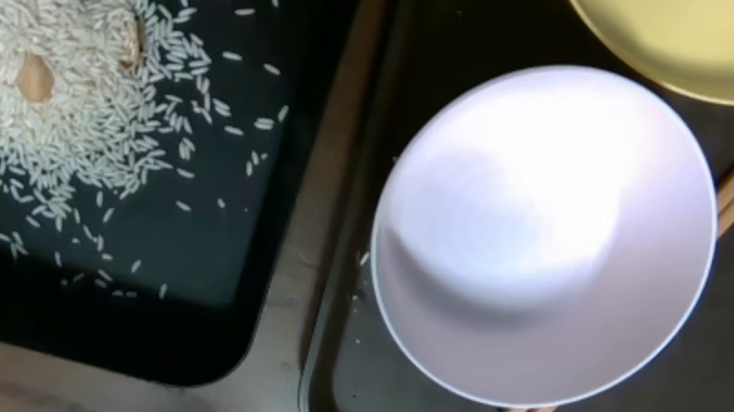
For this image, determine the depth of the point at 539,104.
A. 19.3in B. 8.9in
B

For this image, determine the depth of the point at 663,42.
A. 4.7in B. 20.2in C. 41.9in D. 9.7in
D

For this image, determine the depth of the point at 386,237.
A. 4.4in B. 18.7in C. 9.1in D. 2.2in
C

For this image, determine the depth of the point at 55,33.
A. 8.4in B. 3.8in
A

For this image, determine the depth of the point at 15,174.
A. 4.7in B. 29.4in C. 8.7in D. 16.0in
C

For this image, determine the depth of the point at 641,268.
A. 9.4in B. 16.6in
A

